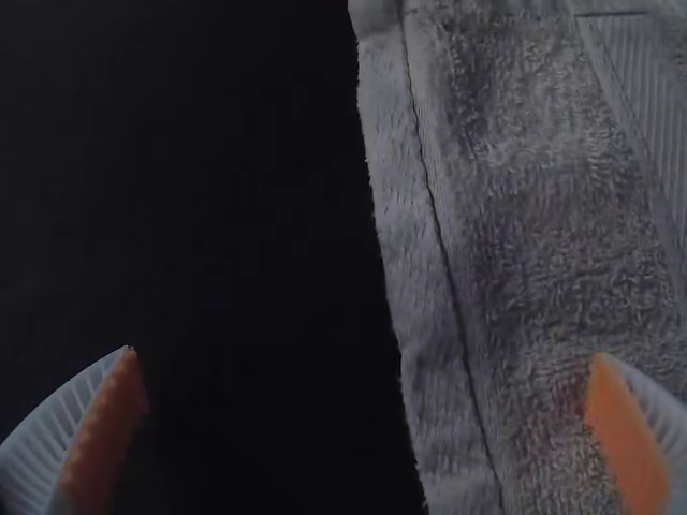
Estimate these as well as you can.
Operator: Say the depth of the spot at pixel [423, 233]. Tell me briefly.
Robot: Looks like 120 mm.
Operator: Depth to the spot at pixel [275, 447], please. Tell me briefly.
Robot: It's roughly 111 mm from the lens.
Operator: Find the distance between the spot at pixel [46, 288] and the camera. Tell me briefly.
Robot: 121 mm, roughly.
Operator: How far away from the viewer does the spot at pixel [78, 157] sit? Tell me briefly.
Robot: Somewhere near 130 mm.
